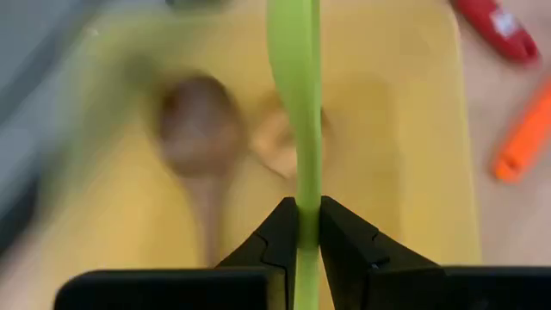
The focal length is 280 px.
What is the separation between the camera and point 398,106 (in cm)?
18.8

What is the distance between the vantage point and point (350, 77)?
0.639 feet

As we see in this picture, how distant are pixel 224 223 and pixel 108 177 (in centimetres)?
9.2

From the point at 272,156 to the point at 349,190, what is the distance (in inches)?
2.19

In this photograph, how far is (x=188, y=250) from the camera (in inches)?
7.40

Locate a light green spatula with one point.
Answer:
[296, 77]

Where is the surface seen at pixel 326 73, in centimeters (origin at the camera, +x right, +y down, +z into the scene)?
(3.5, -6.0, 19.7)

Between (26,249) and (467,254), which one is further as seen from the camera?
(26,249)

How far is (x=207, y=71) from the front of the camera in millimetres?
207

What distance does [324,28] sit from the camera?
0.203 meters

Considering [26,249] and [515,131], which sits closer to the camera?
[515,131]

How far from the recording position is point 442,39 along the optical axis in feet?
0.629

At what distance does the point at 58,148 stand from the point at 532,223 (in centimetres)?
32.9

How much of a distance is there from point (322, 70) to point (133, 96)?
141mm

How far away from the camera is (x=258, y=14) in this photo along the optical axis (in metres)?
0.211

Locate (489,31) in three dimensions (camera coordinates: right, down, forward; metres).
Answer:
(0.139, -0.083, 0.182)

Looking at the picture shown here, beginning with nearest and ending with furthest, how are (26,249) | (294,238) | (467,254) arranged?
(294,238), (467,254), (26,249)

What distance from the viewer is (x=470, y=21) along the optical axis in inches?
7.43
